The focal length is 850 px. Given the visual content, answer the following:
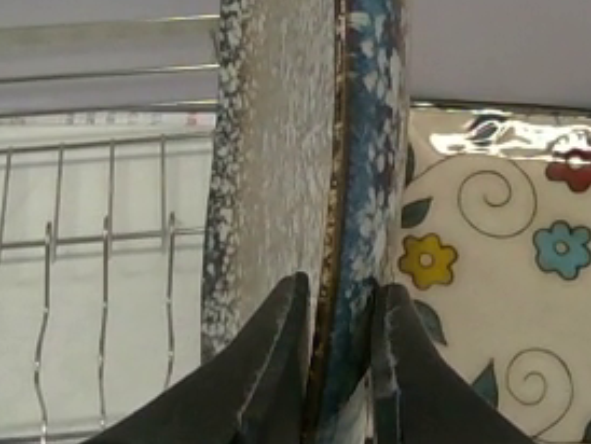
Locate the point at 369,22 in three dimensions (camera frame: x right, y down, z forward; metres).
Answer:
(0.011, -0.029, 0.123)

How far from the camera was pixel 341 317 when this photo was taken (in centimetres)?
12.9

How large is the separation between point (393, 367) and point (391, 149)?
0.132ft

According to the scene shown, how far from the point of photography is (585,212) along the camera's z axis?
0.485m

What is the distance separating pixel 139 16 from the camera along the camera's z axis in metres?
0.455

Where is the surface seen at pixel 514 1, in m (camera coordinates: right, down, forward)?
(0.114, -0.115, 0.430)

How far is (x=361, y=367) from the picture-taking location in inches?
5.33

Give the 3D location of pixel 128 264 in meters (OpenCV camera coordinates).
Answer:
(-0.095, 0.024, 0.500)

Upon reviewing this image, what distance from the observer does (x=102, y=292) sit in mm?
492

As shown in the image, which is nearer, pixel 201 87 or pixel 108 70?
pixel 108 70

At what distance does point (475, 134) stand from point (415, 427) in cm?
43.9

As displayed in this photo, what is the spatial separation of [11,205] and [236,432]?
46.5cm

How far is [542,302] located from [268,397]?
40.0 centimetres

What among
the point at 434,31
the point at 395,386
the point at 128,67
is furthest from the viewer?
the point at 128,67

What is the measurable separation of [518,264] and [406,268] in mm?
65

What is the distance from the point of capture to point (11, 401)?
47.1 centimetres

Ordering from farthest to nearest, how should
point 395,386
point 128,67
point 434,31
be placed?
point 128,67 > point 434,31 > point 395,386

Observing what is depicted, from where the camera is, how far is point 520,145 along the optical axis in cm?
50.1

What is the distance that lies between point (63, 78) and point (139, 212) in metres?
0.089

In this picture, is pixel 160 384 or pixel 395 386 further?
pixel 160 384

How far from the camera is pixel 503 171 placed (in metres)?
0.499

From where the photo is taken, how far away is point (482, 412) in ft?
0.285

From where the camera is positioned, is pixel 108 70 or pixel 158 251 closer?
pixel 108 70
